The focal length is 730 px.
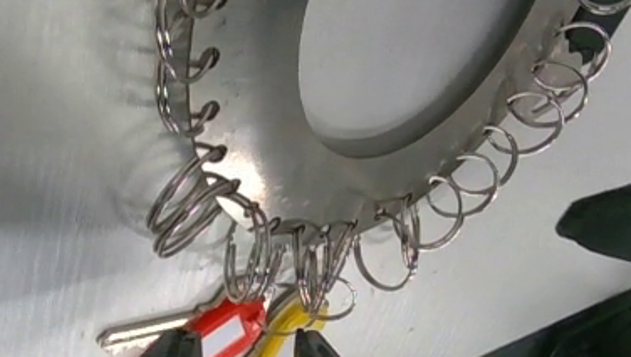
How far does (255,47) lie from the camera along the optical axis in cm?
13.5

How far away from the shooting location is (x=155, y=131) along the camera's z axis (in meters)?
0.134

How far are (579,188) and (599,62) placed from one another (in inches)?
4.07

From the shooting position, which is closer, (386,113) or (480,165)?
(386,113)

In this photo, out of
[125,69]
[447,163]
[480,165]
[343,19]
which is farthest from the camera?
[480,165]

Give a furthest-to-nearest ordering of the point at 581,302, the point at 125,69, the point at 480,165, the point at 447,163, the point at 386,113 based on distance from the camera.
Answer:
1. the point at 581,302
2. the point at 480,165
3. the point at 447,163
4. the point at 386,113
5. the point at 125,69

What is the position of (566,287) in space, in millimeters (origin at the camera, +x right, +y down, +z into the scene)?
(132, 59, 395)

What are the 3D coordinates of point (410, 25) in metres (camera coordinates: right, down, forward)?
(0.021, -0.034, 0.171)

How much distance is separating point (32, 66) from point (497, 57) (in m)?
0.133

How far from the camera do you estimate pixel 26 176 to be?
0.118 m

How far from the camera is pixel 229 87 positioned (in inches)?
5.33

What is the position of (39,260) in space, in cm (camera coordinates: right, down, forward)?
(-5.1, 1.5, 12.9)

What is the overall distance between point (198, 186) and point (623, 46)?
0.190 meters

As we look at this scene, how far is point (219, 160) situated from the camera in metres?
0.144

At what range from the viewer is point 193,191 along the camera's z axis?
5.80 inches

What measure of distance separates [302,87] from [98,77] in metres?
0.049

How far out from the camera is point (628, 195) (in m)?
0.169

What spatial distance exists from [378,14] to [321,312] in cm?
8.7

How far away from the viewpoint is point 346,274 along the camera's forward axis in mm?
216

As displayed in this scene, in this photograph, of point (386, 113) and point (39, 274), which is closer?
point (39, 274)

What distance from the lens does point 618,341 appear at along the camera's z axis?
472mm

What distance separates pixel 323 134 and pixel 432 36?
3.6cm

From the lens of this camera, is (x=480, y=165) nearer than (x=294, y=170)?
No
